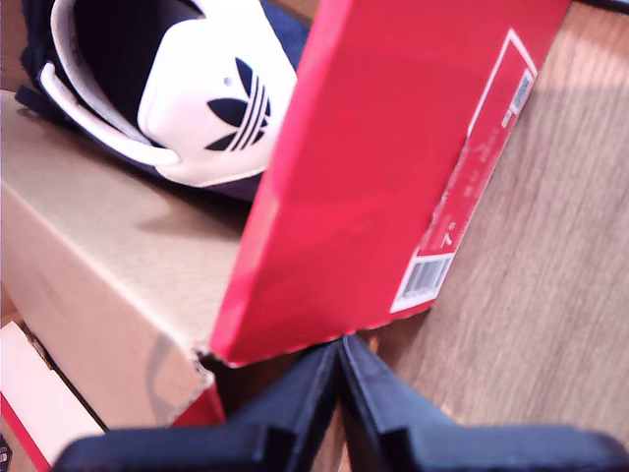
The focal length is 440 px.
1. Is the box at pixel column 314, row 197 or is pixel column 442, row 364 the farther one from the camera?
pixel column 442, row 364
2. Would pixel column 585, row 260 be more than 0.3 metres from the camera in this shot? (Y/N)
N.
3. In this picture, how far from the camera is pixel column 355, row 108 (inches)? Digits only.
3.1
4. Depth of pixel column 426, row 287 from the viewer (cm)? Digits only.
15.5
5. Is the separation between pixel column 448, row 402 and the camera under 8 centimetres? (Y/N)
N.
